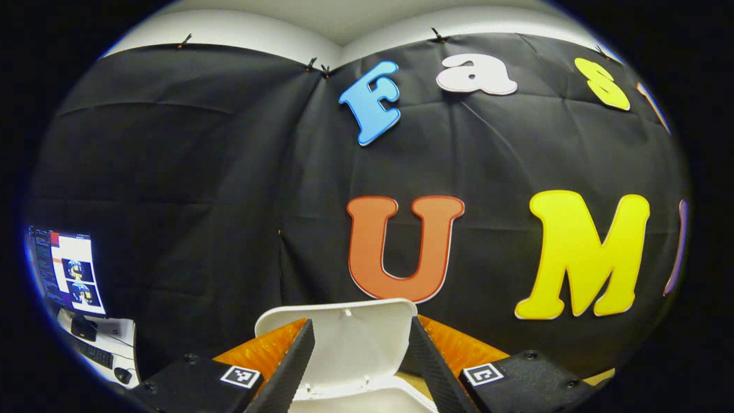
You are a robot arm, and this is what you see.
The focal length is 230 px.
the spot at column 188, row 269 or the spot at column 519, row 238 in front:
spot at column 519, row 238
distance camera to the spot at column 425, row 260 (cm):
43.8
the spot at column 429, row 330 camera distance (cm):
11.0
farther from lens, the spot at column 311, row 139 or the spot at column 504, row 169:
spot at column 311, row 139
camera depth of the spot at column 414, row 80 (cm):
57.7
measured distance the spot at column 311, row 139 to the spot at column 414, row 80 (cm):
41.4
